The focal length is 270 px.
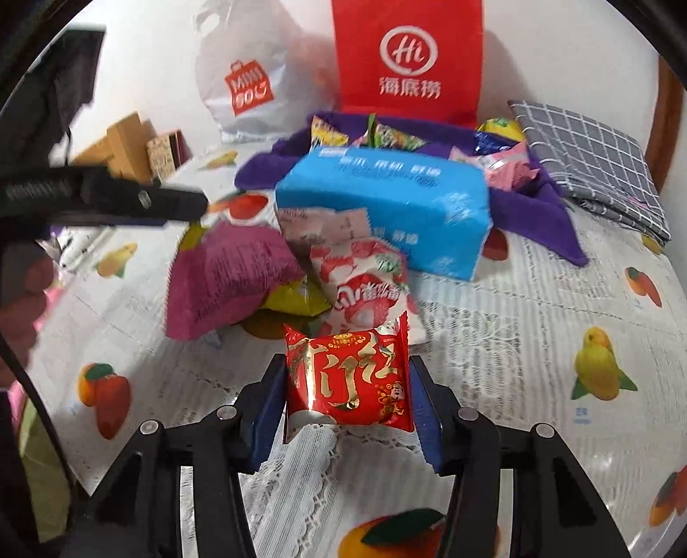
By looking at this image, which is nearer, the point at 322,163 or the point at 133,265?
the point at 322,163

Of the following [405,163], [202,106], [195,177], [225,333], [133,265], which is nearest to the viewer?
[225,333]

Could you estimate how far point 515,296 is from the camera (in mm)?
174

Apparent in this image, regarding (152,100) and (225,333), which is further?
(152,100)

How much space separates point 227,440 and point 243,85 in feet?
1.673

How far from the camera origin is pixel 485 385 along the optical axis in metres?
0.133

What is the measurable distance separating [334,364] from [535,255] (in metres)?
0.210

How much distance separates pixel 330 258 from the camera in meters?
0.170

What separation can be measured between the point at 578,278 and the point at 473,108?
30.2 cm

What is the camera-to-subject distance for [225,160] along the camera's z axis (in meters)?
0.395

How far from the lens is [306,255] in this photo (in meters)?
0.181

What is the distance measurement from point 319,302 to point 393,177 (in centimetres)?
9.9

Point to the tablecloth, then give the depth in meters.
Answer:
(541, 309), 0.164 meters

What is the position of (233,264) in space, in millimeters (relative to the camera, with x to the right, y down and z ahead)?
(-62, -9, 145)

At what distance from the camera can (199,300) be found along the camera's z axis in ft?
0.438

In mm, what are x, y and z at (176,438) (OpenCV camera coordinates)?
(-52, 48, 61)

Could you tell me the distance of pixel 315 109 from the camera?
40.2cm

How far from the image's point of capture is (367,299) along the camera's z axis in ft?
0.520
